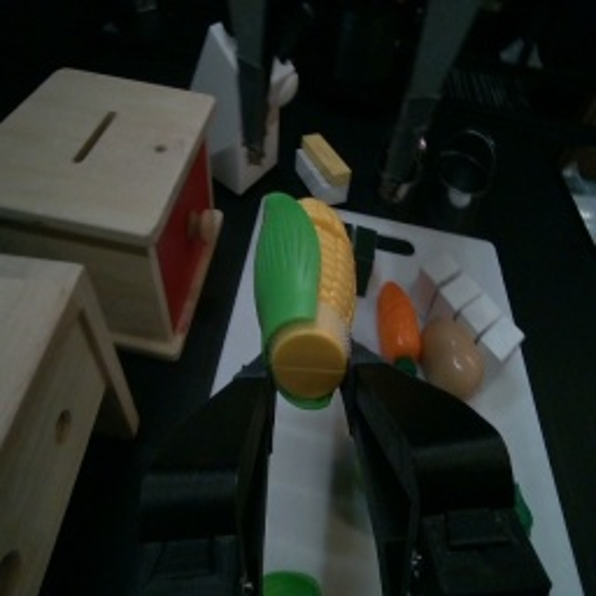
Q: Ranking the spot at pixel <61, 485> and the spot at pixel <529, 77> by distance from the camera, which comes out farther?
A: The spot at pixel <529, 77>
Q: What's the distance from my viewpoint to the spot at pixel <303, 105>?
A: 50.9 centimeters
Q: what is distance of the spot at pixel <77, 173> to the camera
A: 24.4 centimeters
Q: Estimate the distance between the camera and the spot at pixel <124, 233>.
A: 22.1 centimeters
